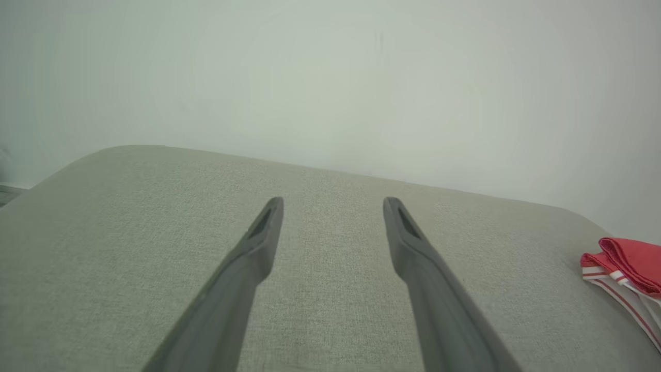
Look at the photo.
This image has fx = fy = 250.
Report the point-to-point distance between point column 501, row 93 and point column 292, row 56. In mm, please. Return JSON.
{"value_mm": 487}
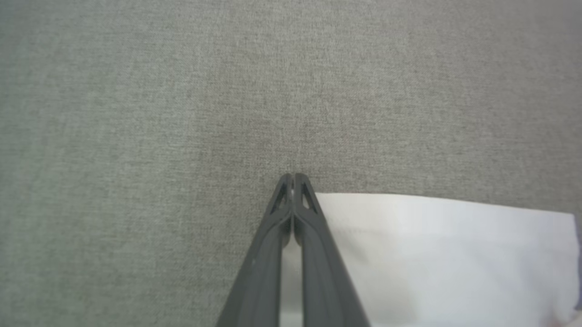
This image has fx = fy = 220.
Report the point-to-point distance between point column 446, row 33 and point column 137, row 145. In mm, please. Return JSON.
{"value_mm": 164}
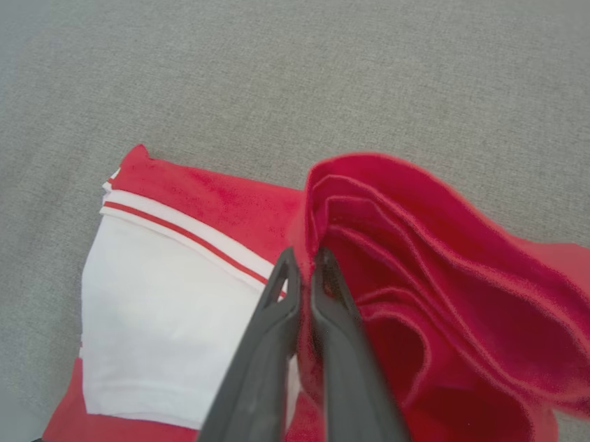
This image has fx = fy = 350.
Report the point-to-point distance between point column 68, row 217 and point column 20, row 241. In mm, please. Return JSON.
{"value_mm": 42}
